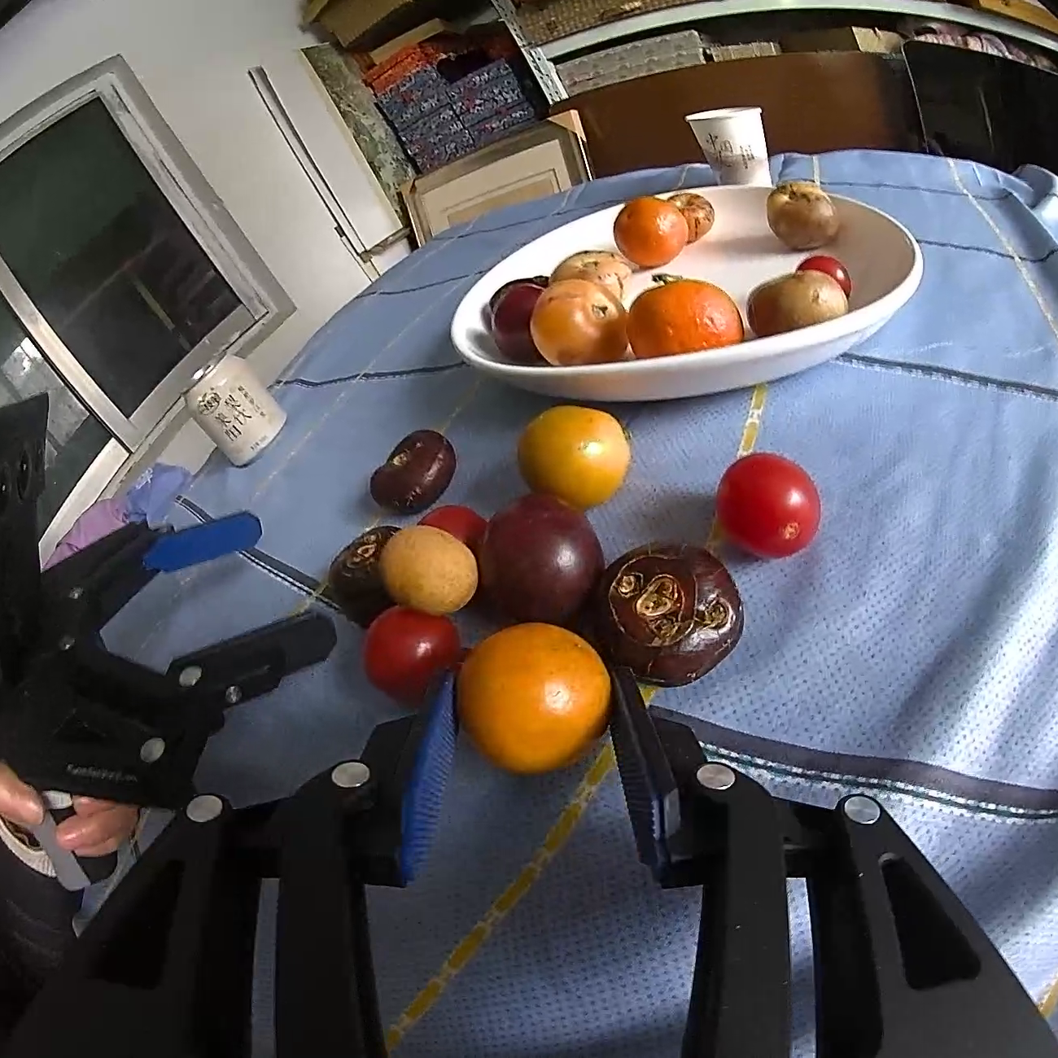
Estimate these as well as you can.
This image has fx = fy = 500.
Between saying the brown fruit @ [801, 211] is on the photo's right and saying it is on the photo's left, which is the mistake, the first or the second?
The second
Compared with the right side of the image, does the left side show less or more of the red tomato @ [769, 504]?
Less
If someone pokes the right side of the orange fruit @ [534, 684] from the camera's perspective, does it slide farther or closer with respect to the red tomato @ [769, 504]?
Farther
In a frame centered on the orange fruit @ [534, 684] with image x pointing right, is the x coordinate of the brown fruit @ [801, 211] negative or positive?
Positive
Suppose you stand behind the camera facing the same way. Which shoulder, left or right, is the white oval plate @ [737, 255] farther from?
Left
